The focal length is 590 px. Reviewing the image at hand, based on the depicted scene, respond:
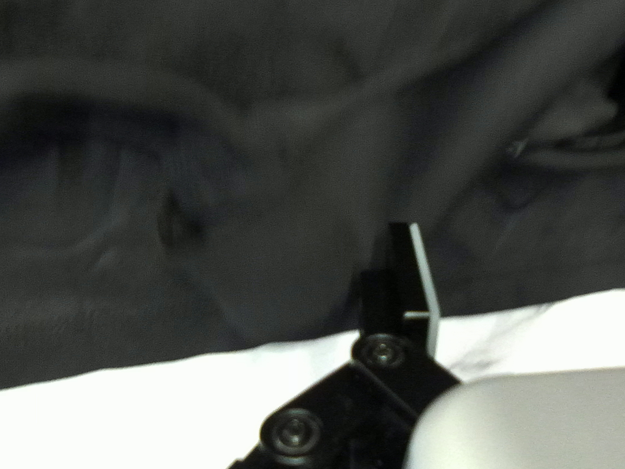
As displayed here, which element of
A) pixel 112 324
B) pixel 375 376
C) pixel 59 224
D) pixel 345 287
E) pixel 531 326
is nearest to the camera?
pixel 375 376

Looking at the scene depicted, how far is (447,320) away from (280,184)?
12.5cm

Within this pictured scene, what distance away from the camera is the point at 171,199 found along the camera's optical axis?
0.187 metres

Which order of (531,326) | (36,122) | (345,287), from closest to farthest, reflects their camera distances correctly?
(36,122)
(345,287)
(531,326)

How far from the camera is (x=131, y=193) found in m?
0.179

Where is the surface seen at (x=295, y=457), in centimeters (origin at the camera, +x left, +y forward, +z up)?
(0.3, 9.2, -3.5)

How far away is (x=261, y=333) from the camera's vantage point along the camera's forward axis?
8.73 inches

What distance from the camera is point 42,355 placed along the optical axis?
7.65 inches

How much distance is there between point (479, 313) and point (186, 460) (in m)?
0.145

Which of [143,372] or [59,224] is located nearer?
[59,224]

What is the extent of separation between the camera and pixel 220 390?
23.4 cm

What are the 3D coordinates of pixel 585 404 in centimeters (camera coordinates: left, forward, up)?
(-3.5, 7.4, -2.2)

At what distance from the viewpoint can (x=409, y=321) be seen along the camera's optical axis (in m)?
0.110

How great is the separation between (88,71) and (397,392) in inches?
4.26

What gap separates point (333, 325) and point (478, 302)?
2.93 inches

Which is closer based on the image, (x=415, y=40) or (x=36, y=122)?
(x=36, y=122)

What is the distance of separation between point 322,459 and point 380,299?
0.043m

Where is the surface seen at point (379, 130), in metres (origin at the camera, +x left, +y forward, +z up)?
(-0.023, 0.198, 0.035)

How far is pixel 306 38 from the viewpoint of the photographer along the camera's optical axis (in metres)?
0.168

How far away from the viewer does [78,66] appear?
145 millimetres

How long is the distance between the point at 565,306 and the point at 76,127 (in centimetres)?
25.5

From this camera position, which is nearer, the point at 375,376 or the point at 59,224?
the point at 375,376

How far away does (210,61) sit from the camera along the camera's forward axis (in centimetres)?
15.9
